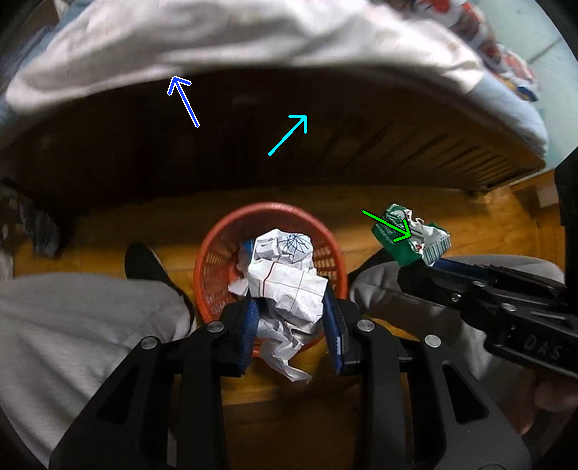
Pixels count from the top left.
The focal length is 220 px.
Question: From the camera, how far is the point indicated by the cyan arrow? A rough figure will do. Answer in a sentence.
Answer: It's about 27 centimetres away.

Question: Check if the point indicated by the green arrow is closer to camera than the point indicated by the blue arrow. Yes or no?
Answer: Yes.

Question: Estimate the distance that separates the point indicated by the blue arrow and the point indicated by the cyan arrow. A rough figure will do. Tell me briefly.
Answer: About 17 centimetres apart.

